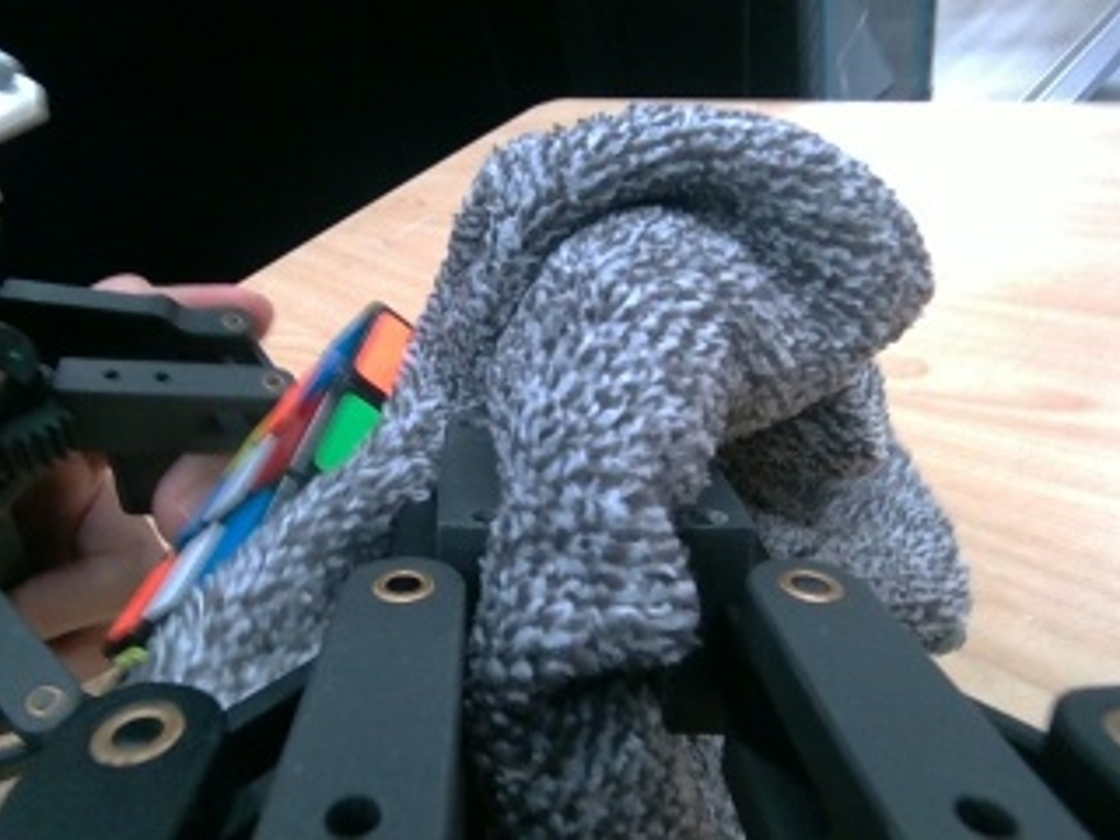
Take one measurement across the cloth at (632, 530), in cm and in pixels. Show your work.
Actual size ≈ 7.3 cm
Opposite edges: (477, 751), (880, 178)
Size in pixels = √((880 − 477)² + (751 − 178)²) = 701 px
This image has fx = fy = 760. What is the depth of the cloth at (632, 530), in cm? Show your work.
Depth = focal length × actual size / size in pixels = 760 × 7.3 / 701 = 7.9 cm
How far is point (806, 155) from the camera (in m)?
0.08
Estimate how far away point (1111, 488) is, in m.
0.22
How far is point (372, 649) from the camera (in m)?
0.06
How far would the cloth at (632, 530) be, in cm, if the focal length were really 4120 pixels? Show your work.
Depth = focal length × actual size / size in pixels = 4120 × 7.3 / 701 = 42.9 cm
